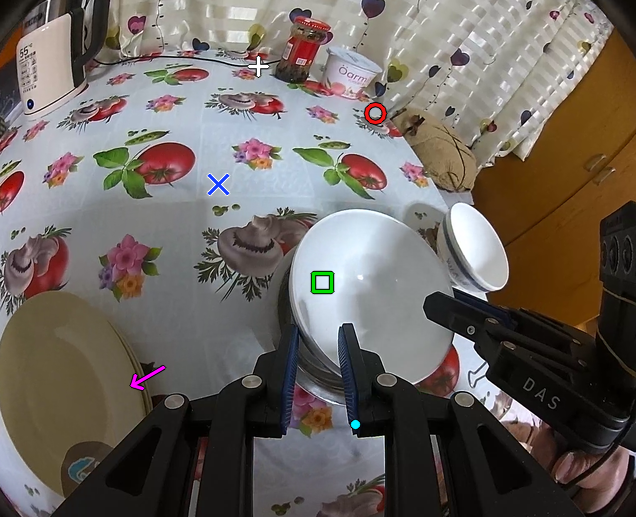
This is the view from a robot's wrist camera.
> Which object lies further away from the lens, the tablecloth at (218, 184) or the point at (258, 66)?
The point at (258, 66).
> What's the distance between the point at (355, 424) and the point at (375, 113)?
518 mm.
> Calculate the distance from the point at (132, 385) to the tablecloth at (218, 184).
191 mm.
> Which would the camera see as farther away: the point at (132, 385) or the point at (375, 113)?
The point at (375, 113).
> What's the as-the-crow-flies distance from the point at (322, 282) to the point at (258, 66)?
486 mm.
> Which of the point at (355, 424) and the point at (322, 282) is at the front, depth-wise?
The point at (355, 424).
